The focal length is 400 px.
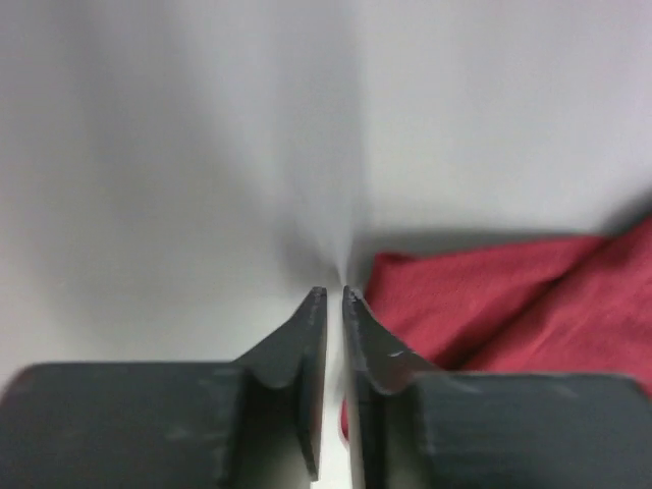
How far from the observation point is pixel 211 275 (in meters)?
0.142

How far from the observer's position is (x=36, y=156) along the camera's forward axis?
114mm

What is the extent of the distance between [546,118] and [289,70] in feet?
0.294

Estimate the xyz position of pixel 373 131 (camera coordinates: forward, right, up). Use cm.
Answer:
(12.9, 1.4, 3.7)

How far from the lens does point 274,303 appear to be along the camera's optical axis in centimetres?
15.1

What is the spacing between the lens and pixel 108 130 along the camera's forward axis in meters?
0.115

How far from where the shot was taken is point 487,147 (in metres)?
0.138

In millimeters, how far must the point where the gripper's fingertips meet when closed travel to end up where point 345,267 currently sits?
12

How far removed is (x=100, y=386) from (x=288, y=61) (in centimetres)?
10.5

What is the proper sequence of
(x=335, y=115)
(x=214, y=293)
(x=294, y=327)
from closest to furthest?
(x=294, y=327)
(x=335, y=115)
(x=214, y=293)

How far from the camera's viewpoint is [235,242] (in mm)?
138

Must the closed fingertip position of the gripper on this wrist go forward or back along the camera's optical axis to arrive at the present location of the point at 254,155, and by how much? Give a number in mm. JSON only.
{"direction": "back", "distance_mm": 24}

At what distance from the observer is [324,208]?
5.42 inches

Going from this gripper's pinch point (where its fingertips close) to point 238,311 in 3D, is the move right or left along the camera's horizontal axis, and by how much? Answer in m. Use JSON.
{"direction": "left", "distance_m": 0.036}

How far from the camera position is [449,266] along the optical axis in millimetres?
148

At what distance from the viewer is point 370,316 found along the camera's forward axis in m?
0.111

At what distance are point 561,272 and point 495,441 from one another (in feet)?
0.516

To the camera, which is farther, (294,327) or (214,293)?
(214,293)

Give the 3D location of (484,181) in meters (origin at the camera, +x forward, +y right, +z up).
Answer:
(0.144, 0.055, 0.023)

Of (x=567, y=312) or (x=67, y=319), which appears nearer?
(x=67, y=319)

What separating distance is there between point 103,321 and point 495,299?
152mm

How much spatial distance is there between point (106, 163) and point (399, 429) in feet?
0.385

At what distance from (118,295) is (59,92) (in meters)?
0.067

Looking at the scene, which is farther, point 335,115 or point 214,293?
point 214,293

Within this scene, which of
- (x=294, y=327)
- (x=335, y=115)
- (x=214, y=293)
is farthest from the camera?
(x=214, y=293)

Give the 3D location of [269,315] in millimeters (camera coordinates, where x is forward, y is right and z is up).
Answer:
(153, -24, -27)

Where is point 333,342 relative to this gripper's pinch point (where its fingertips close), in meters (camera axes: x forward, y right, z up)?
(0.015, 0.000, -0.021)
